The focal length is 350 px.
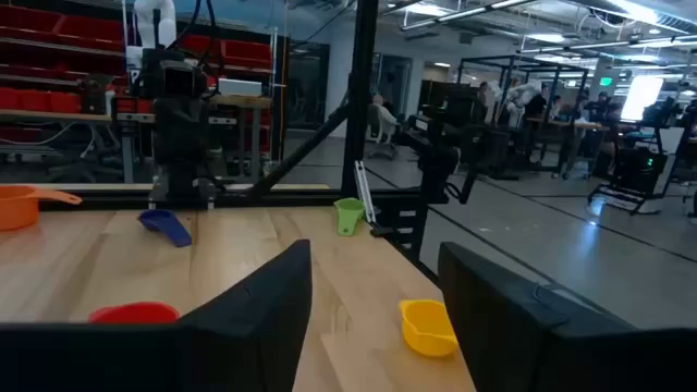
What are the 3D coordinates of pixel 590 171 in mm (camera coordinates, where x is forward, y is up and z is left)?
(5208, 423, -3577)

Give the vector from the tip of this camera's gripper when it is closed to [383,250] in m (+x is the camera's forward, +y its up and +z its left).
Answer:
(0.509, -0.070, -0.048)

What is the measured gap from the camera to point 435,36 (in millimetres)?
5370

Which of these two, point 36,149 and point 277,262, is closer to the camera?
point 277,262

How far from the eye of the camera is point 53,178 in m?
3.112

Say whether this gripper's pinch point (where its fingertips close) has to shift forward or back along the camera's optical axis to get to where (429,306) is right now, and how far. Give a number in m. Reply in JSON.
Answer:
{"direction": "forward", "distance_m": 0.301}

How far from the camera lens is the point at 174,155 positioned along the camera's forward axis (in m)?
0.679

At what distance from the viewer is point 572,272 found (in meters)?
2.674

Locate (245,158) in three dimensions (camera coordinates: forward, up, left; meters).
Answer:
(3.620, 0.426, 1.082)

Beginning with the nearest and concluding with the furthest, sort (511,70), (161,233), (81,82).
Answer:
(161,233) < (81,82) < (511,70)

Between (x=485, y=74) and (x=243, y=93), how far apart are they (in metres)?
4.481

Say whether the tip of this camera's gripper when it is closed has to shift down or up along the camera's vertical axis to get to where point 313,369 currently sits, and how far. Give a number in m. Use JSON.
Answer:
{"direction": "down", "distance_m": 0.146}

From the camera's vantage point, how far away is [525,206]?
14.074 feet

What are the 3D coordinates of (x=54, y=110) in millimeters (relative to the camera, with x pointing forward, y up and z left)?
(2513, 645, 2134)

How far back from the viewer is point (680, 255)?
3.267m

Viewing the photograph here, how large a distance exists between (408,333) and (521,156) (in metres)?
5.529

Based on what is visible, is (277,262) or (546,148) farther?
(546,148)

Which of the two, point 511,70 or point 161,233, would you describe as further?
point 511,70

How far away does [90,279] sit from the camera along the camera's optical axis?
44.4 cm

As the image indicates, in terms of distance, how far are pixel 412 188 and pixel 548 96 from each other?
5.289 m

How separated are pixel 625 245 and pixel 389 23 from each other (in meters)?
4.136

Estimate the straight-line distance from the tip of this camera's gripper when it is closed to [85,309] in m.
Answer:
0.427

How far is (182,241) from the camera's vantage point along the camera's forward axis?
1.841 ft

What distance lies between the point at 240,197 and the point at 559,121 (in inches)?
220.97

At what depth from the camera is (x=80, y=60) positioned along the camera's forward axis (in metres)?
3.357

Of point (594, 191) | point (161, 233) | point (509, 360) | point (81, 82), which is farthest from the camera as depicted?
point (594, 191)

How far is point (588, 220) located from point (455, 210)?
160.5 cm
